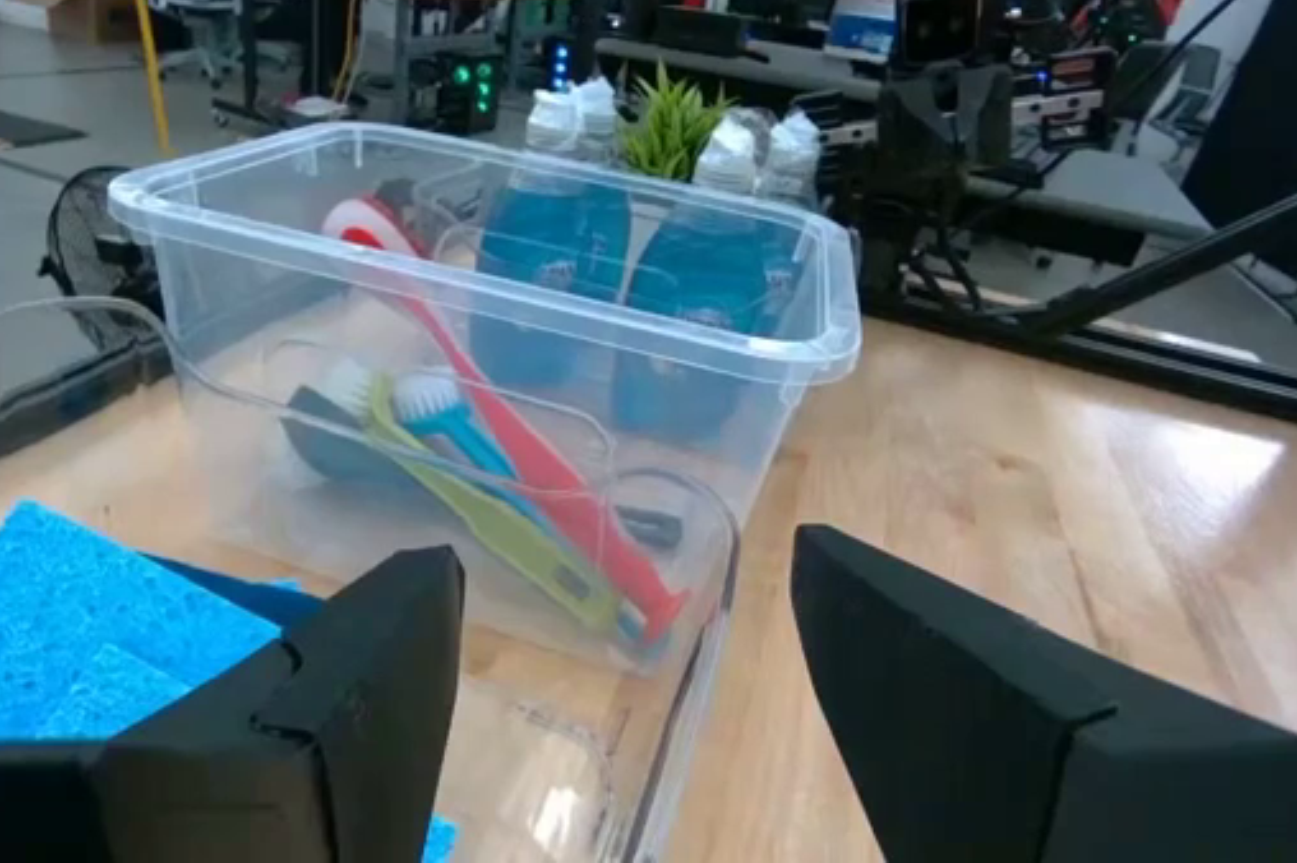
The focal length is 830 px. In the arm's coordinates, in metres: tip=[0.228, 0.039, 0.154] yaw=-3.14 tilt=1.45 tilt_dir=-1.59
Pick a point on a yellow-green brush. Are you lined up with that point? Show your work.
Yellow-green brush: pixel (496, 511)
Spot straight below the gripper: below the picture
Offset right in the picture ~ -0.012 m
Offset up in the picture ~ 0.165 m
Picture right, in the arm's axes = (cos(yaw), sin(yaw)) = (cos(-3.14), sin(-3.14)) = (-1.000, -0.002)
Picture up, in the arm's axes = (-sin(yaw), cos(yaw)) = (0.002, -1.000)
Move = offset right * picture right + offset up * picture up = -0.012 * (-1.000, -0.002) + 0.165 * (0.002, -1.000) = (0.012, -0.165) m
Target = tip + move = (0.228, 0.039) + (0.012, -0.165) = (0.240, -0.126) m
Length of the move = sqrt(0.012**2 + (-0.165)**2) = 0.165 m
Lined up (within 0.02 m)? 0.165 >= 0.02, so no
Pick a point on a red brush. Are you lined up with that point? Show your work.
Red brush: pixel (483, 391)
Spot straight below the gripper: below the picture
Offset right in the picture ~ -0.023 m
Offset up in the picture ~ 0.165 m
Picture right, in the arm's axes = (cos(yaw), sin(yaw)) = (cos(-3.14), sin(-3.14)) = (-1.000, -0.002)
Picture up, in the arm's axes = (-sin(yaw), cos(yaw)) = (0.002, -1.000)
Move = offset right * picture right + offset up * picture up = -0.023 * (-1.000, -0.002) + 0.165 * (0.002, -1.000) = (0.023, -0.165) m
Target = tip + move = (0.228, 0.039) + (0.023, -0.165) = (0.251, -0.126) m
Length of the move = sqrt(0.023**2 + (-0.165)**2) = 0.167 m
Lined up (within 0.02 m)? 0.167 >= 0.02, so no
